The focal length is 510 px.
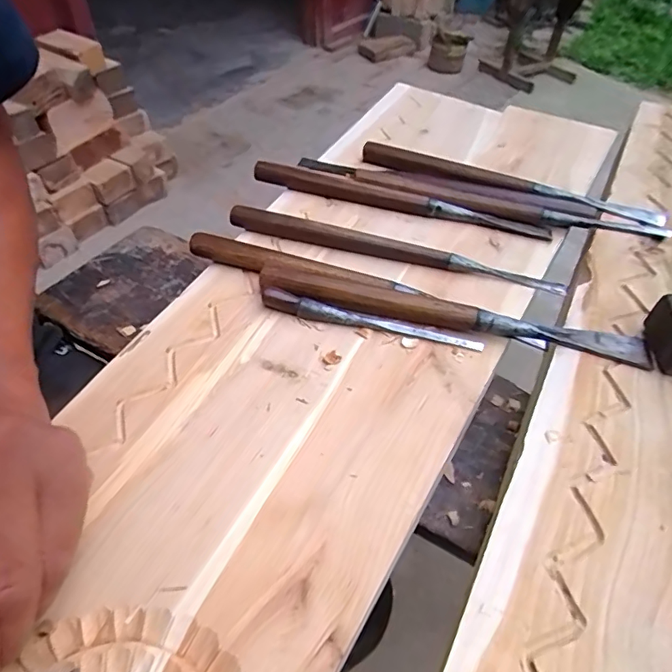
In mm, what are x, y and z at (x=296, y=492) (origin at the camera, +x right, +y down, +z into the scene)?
(-20, 81, 256)

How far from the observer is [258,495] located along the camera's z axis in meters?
0.253

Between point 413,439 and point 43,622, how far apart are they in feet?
0.622

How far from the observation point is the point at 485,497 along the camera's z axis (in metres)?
0.319

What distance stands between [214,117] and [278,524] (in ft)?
6.329

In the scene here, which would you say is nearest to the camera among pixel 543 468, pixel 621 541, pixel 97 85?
pixel 621 541

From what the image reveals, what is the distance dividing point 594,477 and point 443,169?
30.5 centimetres

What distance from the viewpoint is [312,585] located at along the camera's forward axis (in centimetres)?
22.3

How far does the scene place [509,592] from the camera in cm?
21.8

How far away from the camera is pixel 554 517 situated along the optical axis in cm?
24.2

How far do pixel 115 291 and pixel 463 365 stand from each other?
31.5 cm

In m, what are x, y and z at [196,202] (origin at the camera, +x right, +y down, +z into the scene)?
(-0.411, -0.392, 1.516)

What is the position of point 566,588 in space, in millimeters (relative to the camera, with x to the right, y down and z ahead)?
(102, 112, 219)

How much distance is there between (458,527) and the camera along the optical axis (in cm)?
30.4

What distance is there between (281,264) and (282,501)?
167mm

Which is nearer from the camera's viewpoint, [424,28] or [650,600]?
[650,600]

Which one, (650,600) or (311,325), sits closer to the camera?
(650,600)

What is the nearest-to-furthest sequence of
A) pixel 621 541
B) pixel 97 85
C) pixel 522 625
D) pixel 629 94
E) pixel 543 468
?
pixel 522 625 < pixel 621 541 < pixel 543 468 < pixel 97 85 < pixel 629 94

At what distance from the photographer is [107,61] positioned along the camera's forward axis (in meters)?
1.423

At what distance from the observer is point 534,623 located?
0.687ft

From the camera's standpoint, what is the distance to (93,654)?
0.658ft

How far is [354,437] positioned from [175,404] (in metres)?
0.104

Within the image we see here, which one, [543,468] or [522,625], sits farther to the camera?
[543,468]
